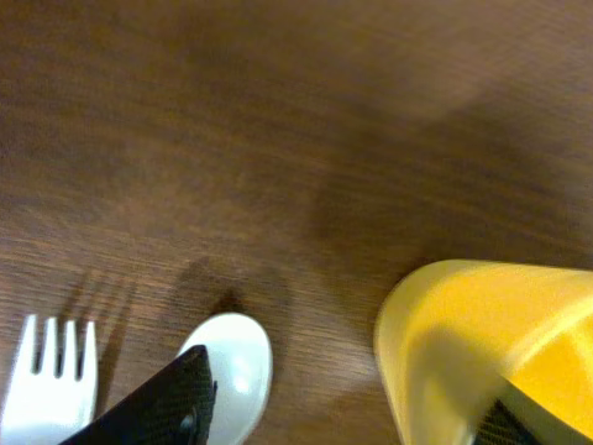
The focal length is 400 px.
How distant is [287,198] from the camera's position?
0.14m

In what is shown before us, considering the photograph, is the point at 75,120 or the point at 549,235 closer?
the point at 75,120

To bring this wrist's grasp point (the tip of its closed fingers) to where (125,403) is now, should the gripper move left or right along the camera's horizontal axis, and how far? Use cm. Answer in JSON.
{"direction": "left", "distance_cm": 3.5}

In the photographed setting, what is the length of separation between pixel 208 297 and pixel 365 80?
92 mm

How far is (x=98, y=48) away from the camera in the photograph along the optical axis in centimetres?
12.9

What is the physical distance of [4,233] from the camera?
0.13 meters

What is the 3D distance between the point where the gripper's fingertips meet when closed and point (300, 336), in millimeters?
51

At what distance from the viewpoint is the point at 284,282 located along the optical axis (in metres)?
0.14

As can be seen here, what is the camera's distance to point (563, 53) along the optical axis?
144 millimetres

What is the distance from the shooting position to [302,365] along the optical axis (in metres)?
0.15

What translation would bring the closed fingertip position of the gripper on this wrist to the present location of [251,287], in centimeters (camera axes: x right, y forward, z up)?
(-2.2, 4.6, 1.2)

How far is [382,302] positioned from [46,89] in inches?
5.13

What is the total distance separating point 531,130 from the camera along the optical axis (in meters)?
0.15

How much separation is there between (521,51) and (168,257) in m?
0.15

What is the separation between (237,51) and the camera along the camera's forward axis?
0.13 meters

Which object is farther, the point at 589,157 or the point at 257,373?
the point at 589,157

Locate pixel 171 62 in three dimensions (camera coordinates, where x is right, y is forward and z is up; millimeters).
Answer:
(-40, 131, 51)

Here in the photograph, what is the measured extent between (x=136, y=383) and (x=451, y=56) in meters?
0.16

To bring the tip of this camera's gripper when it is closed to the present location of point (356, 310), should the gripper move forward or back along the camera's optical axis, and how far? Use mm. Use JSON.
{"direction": "forward", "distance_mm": 51}

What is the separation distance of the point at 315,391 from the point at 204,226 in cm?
7.2

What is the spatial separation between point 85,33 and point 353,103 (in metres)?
0.09

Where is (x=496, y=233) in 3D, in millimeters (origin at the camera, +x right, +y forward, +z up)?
(77, 149, -4)

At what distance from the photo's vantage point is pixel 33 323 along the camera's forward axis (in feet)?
0.44

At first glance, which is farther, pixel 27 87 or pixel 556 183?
pixel 556 183

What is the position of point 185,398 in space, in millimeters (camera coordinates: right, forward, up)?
(-21, 78, -34)
